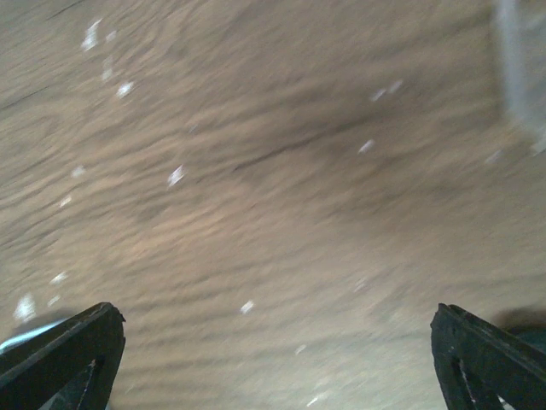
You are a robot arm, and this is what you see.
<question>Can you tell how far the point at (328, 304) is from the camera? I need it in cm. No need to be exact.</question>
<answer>17</answer>
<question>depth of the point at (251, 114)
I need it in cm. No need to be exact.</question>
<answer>18</answer>
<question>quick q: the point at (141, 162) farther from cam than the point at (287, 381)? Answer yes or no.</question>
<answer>Yes</answer>
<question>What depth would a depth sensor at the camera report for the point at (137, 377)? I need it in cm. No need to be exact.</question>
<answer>21</answer>
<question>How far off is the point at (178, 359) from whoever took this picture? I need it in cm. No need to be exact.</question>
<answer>20</answer>
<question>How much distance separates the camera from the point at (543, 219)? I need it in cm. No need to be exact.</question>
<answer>14</answer>
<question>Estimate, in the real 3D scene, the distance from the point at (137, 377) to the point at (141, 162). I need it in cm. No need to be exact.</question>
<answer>13</answer>
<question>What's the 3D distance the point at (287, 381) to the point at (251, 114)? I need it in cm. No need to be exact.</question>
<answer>14</answer>
